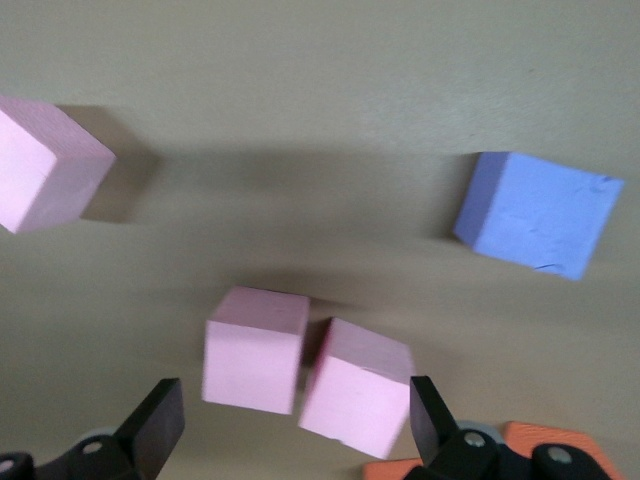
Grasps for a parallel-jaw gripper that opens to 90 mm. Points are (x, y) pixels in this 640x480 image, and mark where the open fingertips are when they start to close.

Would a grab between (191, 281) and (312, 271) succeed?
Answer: No

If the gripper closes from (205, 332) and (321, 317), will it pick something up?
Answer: Yes

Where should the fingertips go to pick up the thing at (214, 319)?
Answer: [[202, 348], [320, 365]]

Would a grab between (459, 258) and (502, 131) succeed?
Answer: Yes

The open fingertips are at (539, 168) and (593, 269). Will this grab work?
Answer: No

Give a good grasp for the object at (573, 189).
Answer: [[484, 266], [561, 146]]

